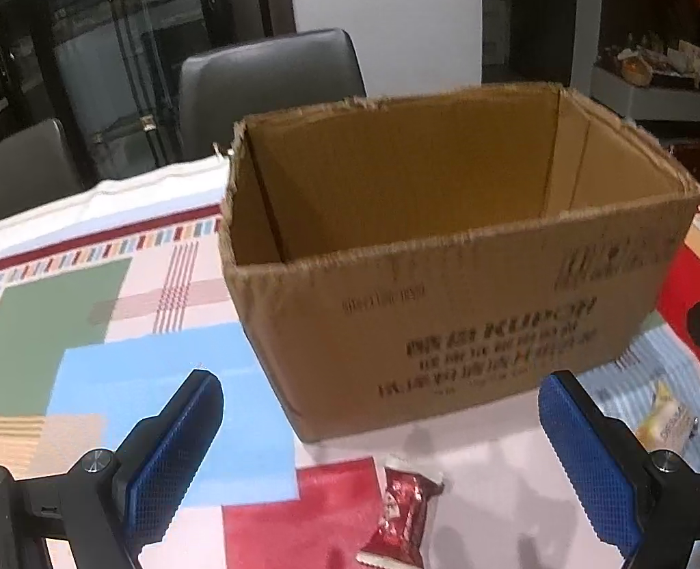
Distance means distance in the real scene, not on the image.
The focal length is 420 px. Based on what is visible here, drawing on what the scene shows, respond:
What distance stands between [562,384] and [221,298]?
1.011 ft

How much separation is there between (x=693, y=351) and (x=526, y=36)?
330.9 cm

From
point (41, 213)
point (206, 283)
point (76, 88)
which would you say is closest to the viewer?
point (206, 283)

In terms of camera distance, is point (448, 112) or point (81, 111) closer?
point (448, 112)

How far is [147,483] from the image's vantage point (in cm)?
7.1

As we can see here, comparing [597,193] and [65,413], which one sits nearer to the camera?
[597,193]

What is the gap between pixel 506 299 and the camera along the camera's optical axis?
0.571 feet

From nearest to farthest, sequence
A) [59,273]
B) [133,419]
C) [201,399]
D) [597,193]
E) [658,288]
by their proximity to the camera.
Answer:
1. [201,399]
2. [658,288]
3. [597,193]
4. [133,419]
5. [59,273]

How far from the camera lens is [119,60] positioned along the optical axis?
1.135 meters

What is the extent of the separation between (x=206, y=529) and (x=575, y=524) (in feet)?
0.701

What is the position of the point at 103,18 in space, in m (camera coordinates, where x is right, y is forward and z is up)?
(-0.846, 1.013, 0.859)

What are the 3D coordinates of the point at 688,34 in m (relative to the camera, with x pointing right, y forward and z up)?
(2.025, 1.574, 1.490)

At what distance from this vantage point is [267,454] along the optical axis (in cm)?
24.8

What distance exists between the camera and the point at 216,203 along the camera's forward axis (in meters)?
0.478

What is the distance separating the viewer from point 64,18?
3.189 ft

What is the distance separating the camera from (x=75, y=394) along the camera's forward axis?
0.293m

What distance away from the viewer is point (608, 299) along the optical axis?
0.191m

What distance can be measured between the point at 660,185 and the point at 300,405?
0.233m

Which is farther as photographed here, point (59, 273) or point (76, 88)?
point (76, 88)

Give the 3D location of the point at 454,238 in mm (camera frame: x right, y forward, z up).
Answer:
(37, 147, 16)

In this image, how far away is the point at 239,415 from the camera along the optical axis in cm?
27.1

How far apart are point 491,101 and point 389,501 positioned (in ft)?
0.843

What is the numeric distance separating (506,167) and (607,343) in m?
0.150
